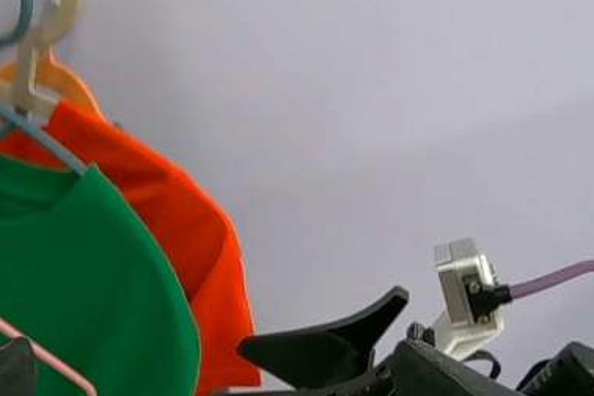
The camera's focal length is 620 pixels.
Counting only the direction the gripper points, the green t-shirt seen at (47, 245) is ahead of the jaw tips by 17.8 centimeters.
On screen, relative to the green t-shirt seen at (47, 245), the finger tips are lower.
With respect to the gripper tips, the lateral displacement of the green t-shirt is 11.0 centimeters left.
